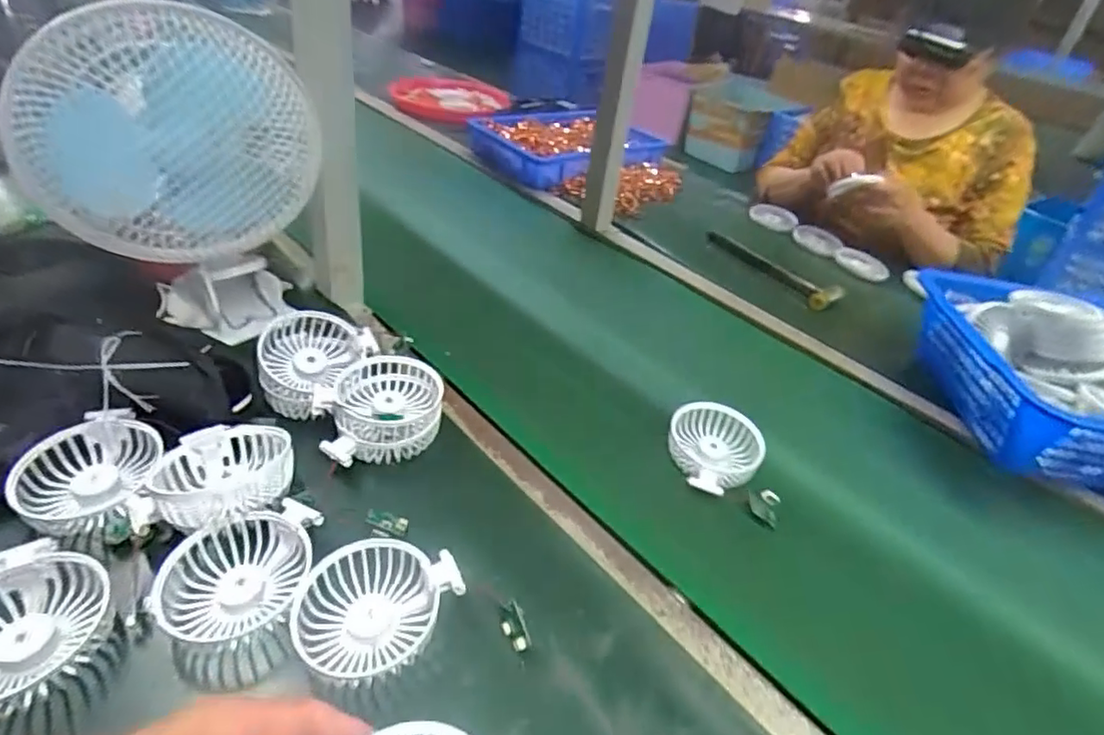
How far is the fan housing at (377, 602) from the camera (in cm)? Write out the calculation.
Edge pixels: (295, 593), (465, 593)
Actual size ≈ 11.5 cm
Size in pixels = 465 − 295 = 170 px
Focal length ≈ 590 px
Depth = focal length × actual size / size in pixels = 590 × 11.5 / 170 = 39.9 cm
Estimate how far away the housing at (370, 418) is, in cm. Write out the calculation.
Edge pixels: (313, 407), (442, 407)
Actual size ≈ 11.6 cm
Size in pixels = 442 − 313 = 129 px
Depth = focal length × actual size / size in pixels = 590 × 11.6 / 129 = 53.1 cm
